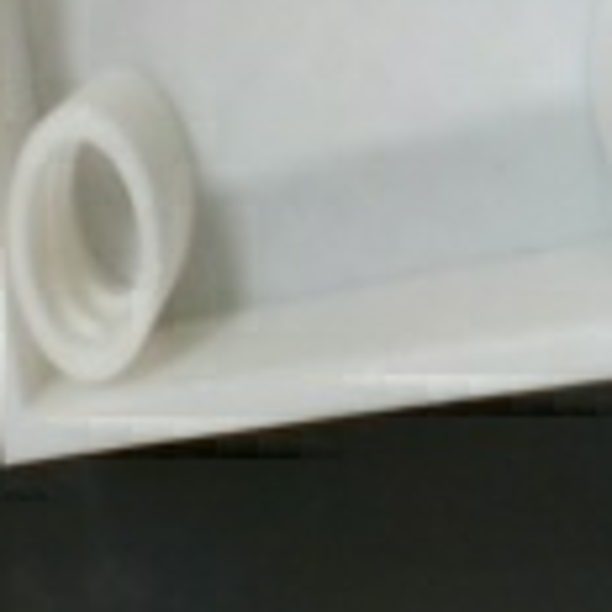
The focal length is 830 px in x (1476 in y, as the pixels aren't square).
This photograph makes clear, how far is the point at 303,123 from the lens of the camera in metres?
0.174

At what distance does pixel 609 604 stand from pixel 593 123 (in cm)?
6.2

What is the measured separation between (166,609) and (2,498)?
0.150ft

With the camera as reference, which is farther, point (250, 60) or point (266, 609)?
point (266, 609)

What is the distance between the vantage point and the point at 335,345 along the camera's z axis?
6.35 inches

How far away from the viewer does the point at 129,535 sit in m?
0.205

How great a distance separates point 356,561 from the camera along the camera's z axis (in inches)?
7.73

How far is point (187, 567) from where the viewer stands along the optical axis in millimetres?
204

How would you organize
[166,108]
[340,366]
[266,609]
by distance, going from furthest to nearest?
[266,609]
[166,108]
[340,366]

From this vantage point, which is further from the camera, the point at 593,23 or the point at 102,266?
the point at 102,266

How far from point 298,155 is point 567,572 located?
0.259 ft

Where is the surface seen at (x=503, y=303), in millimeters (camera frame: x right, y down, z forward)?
(36, 0, 159)

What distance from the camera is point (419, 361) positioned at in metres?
0.152

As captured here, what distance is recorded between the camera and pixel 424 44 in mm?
168

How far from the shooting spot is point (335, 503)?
19.4 centimetres

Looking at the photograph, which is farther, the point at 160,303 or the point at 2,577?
the point at 2,577

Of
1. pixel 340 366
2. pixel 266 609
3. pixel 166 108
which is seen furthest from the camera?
pixel 266 609

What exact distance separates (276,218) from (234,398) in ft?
0.096

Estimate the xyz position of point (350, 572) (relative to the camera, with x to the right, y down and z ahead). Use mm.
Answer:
(11, 35, 197)

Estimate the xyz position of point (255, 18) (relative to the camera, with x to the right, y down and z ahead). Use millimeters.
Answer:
(-10, -33, 172)

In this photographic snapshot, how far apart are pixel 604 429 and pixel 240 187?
8.2cm

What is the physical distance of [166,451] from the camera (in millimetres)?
198
